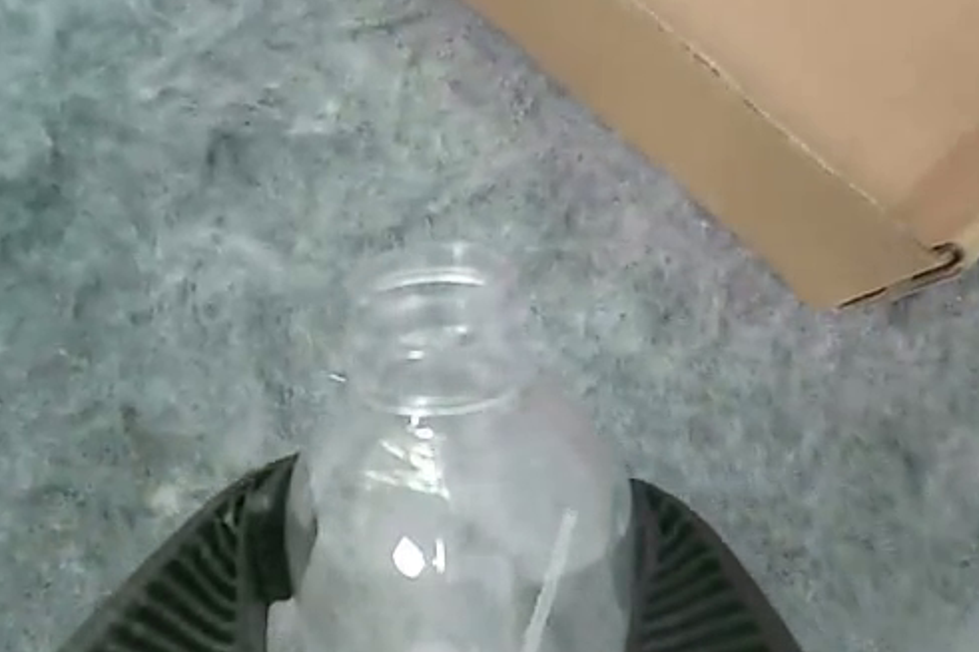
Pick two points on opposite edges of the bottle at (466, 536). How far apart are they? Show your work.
Actual size ≈ 4.5 cm
Endpoints: (290, 536), (629, 536)
Size in pixels = 629 − 290 = 339 px
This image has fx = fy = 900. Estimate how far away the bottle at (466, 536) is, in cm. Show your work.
Distance = focal length × actual size ÷ size in pixels = 900 × 4.5 ÷ 339 = 11.9 cm
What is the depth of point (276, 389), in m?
0.20
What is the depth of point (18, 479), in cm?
20.5
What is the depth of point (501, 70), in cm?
21.1
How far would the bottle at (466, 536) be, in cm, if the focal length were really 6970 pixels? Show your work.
Distance = focal length × actual size ÷ size in pixels = 6970 × 4.5 ÷ 339 = 92.5 cm
